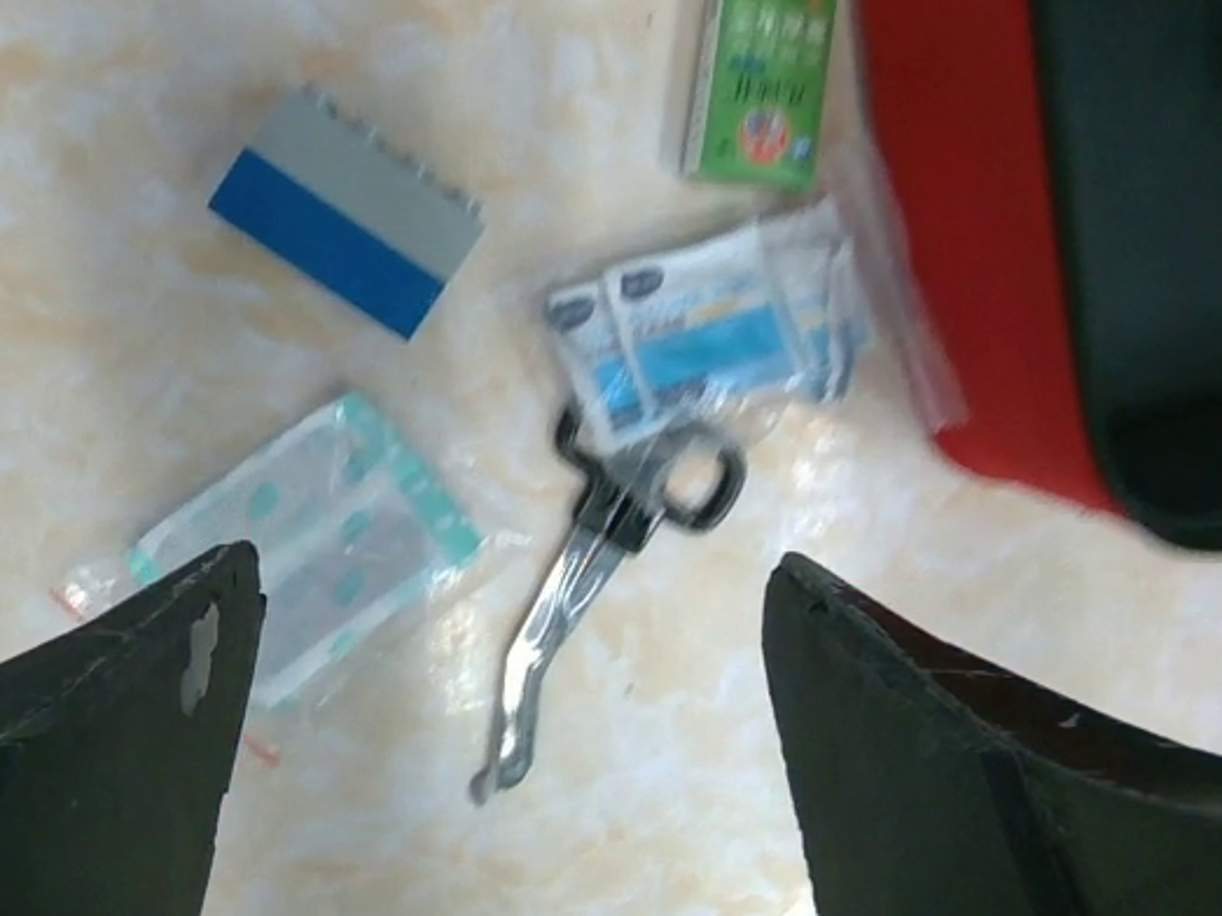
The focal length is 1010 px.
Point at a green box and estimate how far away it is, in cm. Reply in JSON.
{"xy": [772, 5], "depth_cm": 28.2}
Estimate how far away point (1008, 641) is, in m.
0.35
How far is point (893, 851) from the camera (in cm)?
9.9
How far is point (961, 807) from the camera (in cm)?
8.4
